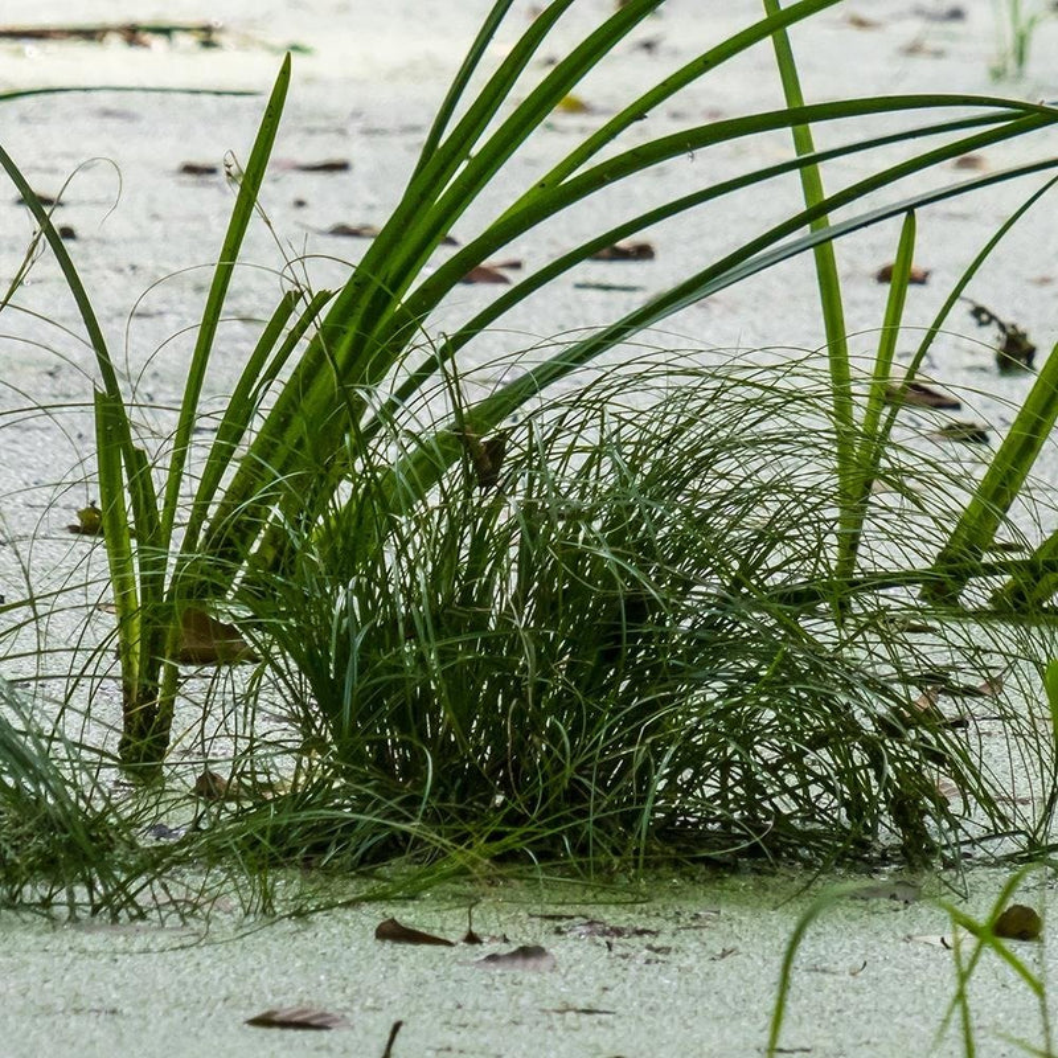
distance camera the green grass blade at (221, 292)
In m, please. Return JSON.
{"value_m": 2.40}

Given the grass clump at (618, 652) and the dead plant debris at (298, 1018), return the one closer to the camera. Return JSON.
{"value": "dead plant debris"}

Calculate the distance from the dead plant debris at (298, 1018) to the grass clump at (618, 652). In m, please. Return JSON.
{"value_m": 0.44}

What's the range from the camera to the blade of grass bending at (635, 224) in m? Return JSON.
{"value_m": 2.30}

How far is the surface at (755, 516) from me, looking through this camera in m? Return JSON.
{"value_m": 2.37}

